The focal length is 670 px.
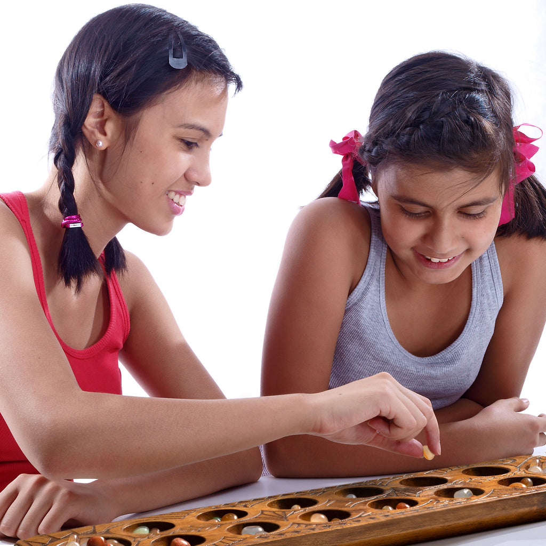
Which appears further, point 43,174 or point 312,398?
point 43,174

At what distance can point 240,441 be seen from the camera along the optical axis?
76 cm

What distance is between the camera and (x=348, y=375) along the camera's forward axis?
1.22m

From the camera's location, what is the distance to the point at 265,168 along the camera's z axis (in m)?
2.55

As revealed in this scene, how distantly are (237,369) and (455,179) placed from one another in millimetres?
1624

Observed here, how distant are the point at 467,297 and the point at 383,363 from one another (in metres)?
0.21

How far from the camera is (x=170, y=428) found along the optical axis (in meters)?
0.74

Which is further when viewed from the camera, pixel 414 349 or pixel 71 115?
pixel 414 349

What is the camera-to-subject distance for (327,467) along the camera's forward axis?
3.26ft

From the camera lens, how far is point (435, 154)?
1000 mm

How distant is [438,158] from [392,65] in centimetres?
179

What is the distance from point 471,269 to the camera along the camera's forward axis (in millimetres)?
1247

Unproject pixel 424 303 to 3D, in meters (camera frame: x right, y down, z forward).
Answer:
(0.28, 0.06, 1.24)

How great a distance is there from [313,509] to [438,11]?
96.2 inches

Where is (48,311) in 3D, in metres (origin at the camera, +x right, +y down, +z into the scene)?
(-0.31, 0.05, 0.95)

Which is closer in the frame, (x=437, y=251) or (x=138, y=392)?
(x=437, y=251)

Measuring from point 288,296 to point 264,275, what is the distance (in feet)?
4.78

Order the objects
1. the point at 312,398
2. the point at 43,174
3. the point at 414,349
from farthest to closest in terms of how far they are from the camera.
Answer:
the point at 43,174 > the point at 414,349 > the point at 312,398

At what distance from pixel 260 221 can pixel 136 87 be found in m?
1.65

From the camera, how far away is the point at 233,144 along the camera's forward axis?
8.23 feet

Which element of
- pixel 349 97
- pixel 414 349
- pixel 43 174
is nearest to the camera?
pixel 414 349

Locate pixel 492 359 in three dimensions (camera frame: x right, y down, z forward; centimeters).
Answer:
(41, 16, 127)

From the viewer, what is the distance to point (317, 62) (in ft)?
8.46
